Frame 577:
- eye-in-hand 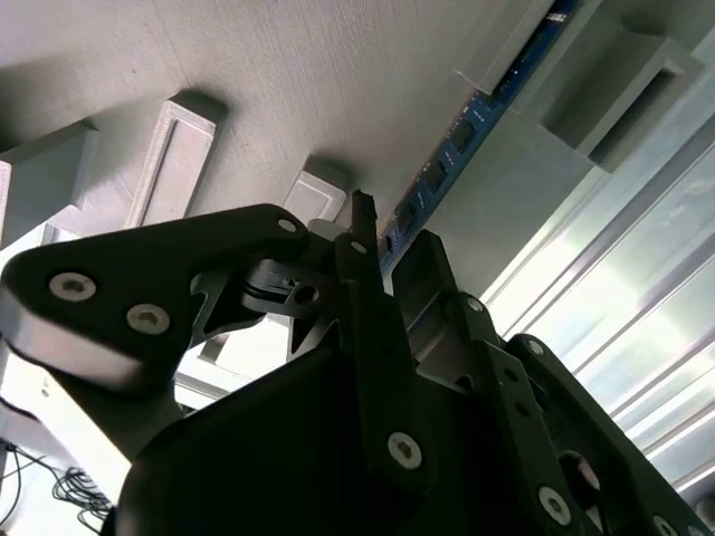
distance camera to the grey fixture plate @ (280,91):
0.144 metres.
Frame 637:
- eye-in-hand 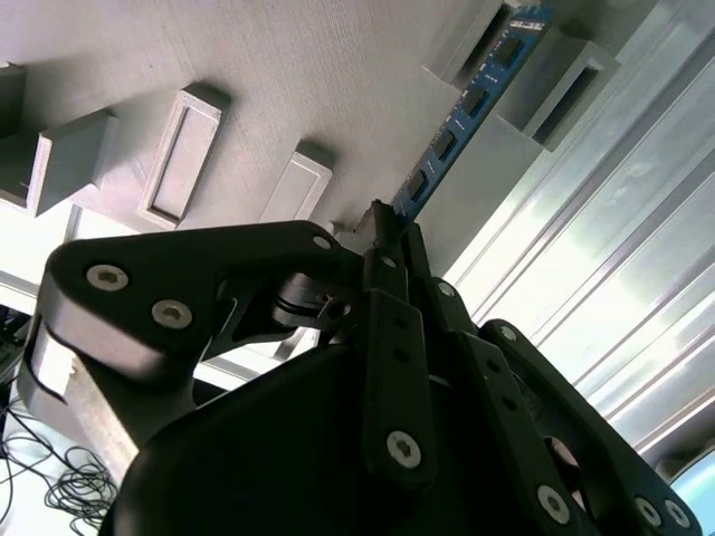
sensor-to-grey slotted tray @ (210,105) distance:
0.163 metres.
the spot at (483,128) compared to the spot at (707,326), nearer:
The spot at (483,128).
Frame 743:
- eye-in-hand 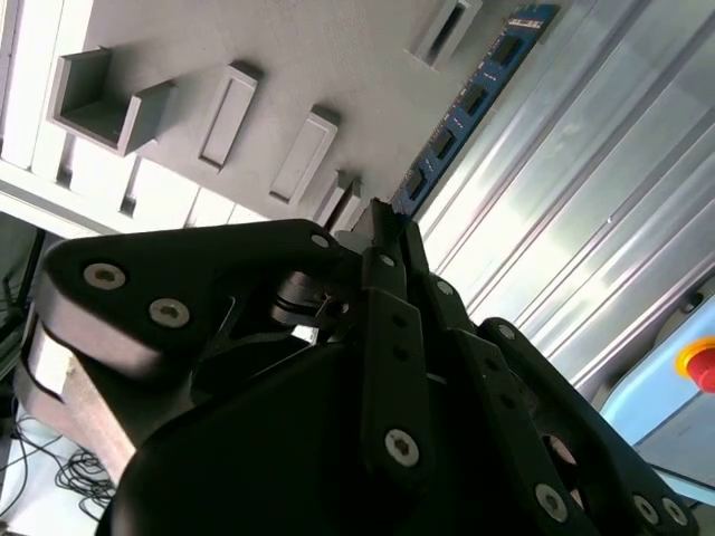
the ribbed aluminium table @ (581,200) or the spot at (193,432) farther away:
The ribbed aluminium table @ (581,200).
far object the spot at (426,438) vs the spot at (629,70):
The spot at (629,70).
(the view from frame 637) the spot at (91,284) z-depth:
0.072 metres.
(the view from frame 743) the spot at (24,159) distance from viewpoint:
0.264 metres.
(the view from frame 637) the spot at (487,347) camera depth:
0.103 metres.
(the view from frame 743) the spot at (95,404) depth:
0.069 metres.
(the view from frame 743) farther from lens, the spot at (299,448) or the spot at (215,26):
The spot at (215,26).
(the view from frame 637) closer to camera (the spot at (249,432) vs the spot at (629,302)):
The spot at (249,432).
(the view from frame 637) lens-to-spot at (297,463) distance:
0.064 metres.
